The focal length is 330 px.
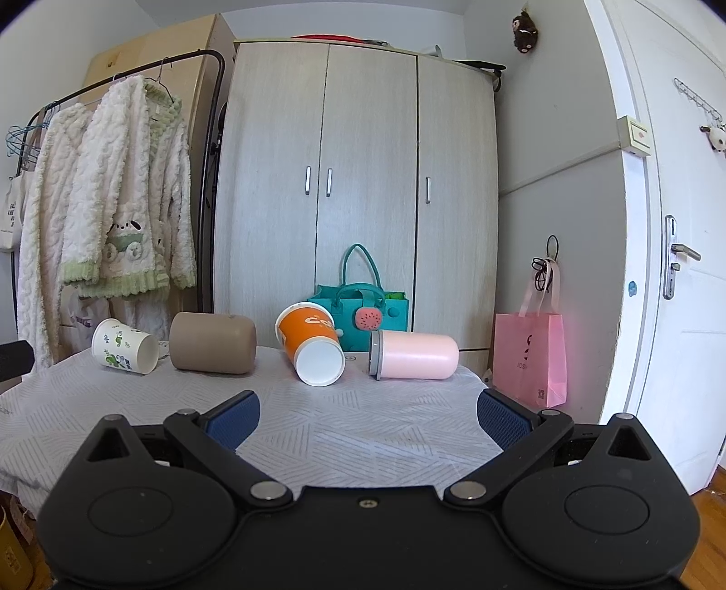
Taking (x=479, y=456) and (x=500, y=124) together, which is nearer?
(x=479, y=456)

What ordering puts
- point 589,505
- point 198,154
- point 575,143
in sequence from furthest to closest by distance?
point 198,154, point 575,143, point 589,505

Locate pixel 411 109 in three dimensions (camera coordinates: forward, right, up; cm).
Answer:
(109.2, 17.1, 77.8)

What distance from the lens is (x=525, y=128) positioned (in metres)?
1.011

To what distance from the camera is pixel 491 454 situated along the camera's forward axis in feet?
0.827

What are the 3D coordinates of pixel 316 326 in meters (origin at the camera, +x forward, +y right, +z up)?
(0.418, -0.062, -0.013)

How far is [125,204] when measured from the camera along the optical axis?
2.201 feet

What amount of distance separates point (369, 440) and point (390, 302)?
27.72 inches

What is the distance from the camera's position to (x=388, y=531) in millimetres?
46

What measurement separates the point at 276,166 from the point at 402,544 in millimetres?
1176

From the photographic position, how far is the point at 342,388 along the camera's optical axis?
1.277ft

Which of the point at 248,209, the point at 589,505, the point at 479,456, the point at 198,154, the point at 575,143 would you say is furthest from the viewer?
the point at 198,154

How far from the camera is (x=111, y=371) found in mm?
352

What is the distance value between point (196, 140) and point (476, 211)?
114.3 centimetres

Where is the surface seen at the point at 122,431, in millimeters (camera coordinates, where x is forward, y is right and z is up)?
(66, -62, -29)

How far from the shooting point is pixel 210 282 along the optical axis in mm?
1062

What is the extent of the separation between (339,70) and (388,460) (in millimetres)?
1288

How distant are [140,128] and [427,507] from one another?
40.33 inches

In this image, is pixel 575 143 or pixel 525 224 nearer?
pixel 575 143

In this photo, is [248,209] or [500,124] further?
[500,124]

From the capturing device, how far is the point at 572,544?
1.39 inches

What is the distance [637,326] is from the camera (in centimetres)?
63.6

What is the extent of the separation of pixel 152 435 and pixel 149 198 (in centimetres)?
96.7
